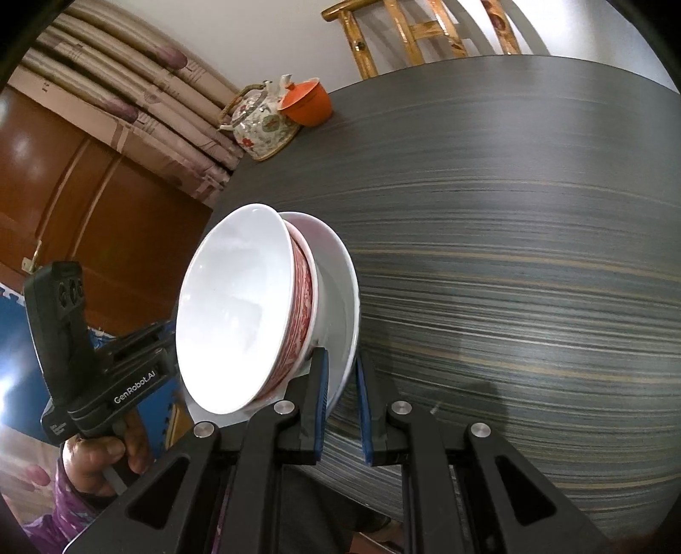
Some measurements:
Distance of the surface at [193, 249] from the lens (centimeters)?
94.9 centimeters.
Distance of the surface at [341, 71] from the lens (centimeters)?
55.2 centimeters.
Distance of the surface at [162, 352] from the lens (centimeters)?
14.3 centimeters.
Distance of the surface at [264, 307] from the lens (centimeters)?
15.9 centimeters.
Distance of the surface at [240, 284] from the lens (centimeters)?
16.8 centimeters.
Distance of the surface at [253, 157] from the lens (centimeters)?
45.4 centimeters.
